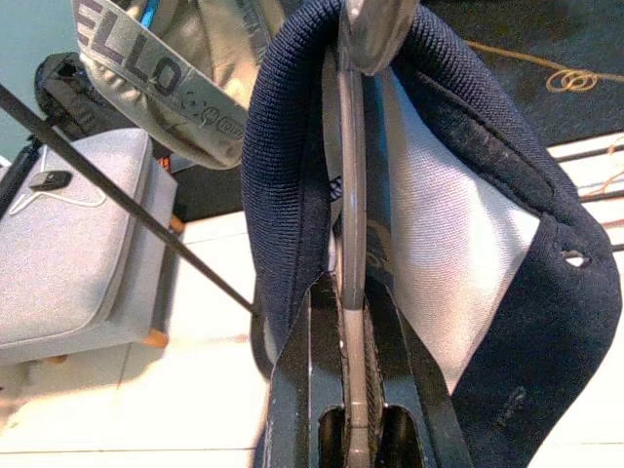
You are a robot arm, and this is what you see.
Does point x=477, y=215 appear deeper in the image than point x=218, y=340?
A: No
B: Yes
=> A
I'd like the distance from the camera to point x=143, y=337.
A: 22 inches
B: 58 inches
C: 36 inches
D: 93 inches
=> C
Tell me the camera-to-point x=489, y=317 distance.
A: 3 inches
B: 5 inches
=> B
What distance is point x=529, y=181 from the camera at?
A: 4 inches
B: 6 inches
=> A
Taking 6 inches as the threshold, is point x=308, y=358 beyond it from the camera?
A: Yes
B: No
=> B
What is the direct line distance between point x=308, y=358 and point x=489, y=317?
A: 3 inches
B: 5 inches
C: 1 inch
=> A
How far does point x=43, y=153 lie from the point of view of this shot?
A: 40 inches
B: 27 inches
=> A
